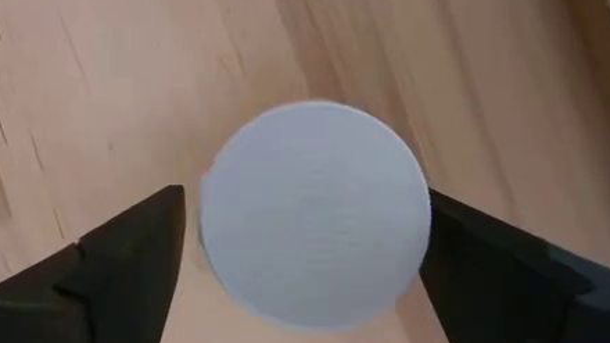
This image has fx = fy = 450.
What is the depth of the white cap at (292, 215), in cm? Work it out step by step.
Real size ≈ 4.4 cm
Edge pixels: (201, 215), (430, 215)
Size in pixels = 430 - 201 = 229 px
Distance = focal length * real size / size in pixels = 450 * 4.4 / 229 = 8.6 cm
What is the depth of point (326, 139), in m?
0.088
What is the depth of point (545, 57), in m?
0.148
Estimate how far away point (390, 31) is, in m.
0.149
